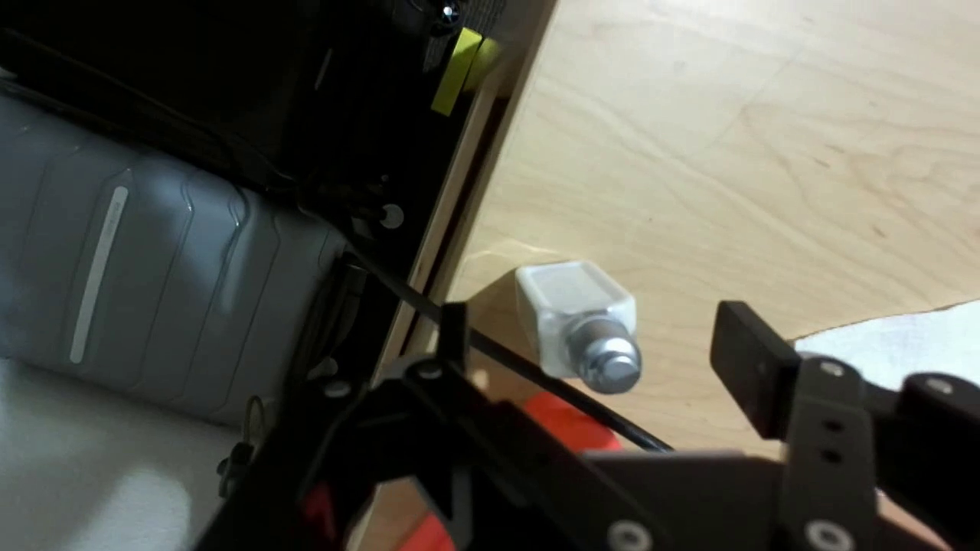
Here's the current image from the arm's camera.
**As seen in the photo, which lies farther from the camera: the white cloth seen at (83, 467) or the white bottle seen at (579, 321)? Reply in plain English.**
The white cloth, by depth.

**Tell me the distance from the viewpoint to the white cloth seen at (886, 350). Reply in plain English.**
Looks like 9.8 in.

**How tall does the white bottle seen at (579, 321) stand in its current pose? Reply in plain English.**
It's 2.9 in tall.

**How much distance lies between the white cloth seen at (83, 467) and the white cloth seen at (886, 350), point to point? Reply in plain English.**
It's about 35.2 in.

